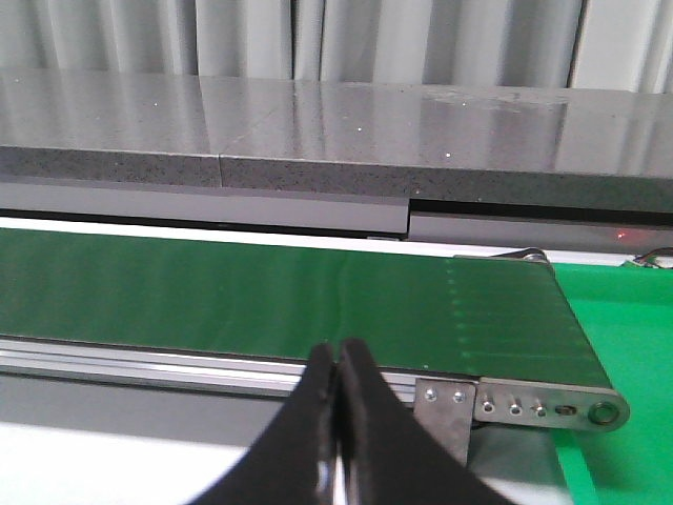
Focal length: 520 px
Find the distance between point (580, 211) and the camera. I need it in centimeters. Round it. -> 60 centimeters.
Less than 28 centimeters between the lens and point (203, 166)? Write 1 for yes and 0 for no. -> 0
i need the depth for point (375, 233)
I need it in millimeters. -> 629 millimeters.
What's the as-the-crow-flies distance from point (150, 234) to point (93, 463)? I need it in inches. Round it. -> 13 inches.
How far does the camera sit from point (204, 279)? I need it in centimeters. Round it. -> 39 centimeters.
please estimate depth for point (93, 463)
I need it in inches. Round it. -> 13 inches.
